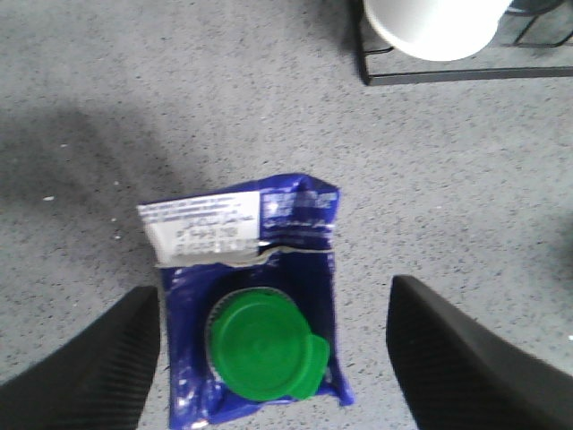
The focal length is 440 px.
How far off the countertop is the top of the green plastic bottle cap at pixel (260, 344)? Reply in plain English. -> It reaches 19.9cm.
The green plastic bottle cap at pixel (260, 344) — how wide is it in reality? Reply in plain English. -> roughly 4.0cm
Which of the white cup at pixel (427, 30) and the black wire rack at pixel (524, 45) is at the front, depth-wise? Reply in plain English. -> That's the white cup.
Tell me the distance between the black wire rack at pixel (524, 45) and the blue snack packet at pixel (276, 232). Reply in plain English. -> Roughly 37.9cm in a straight line.
